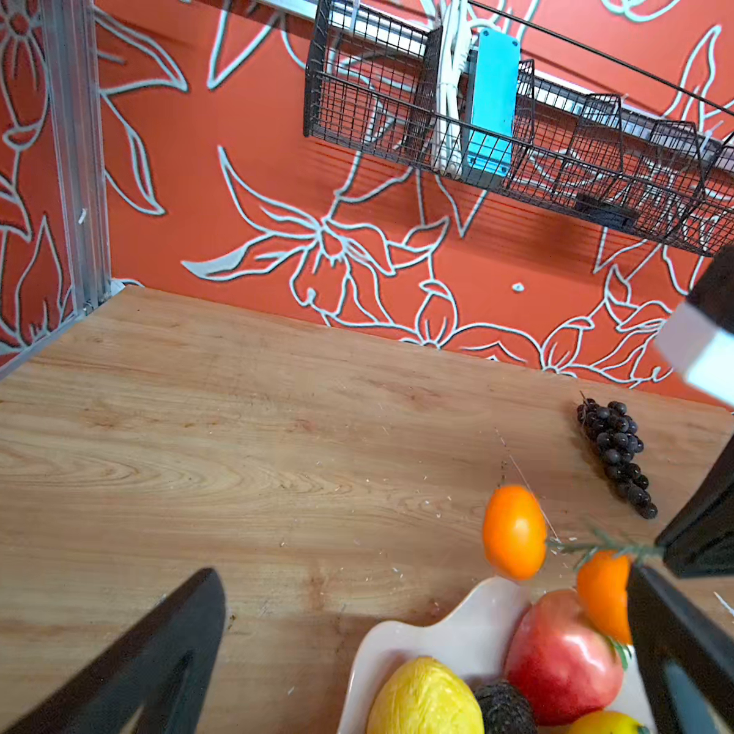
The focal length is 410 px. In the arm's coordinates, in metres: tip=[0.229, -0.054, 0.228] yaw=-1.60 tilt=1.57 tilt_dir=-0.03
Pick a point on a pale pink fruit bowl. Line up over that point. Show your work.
Pale pink fruit bowl: pixel (468, 640)
Going straight down, the gripper lands: below the image
Gap right in the image ≈ 0.084 m
Gap up in the image ≈ 0.100 m
Image right, in the arm's axes = (cos(yaw), sin(yaw)) = (cos(-1.60), sin(-1.60)) = (-0.029, -1.000)
Image up, in the arm's axes = (-sin(yaw), cos(yaw)) = (1.000, -0.029)
Move = gap right × image right + gap up × image up = 0.084 × (-0.029, -1.000) + 0.100 × (1.000, -0.029) = (0.098, -0.087) m
Target = tip + move = (0.229, -0.054) + (0.098, -0.087) = (0.327, -0.141) m
Length of the move = √(0.098² + (-0.087)²) = 0.131 m
Lined up before moving (within 0.02 m)? 0.131 ≥ 0.02, so no
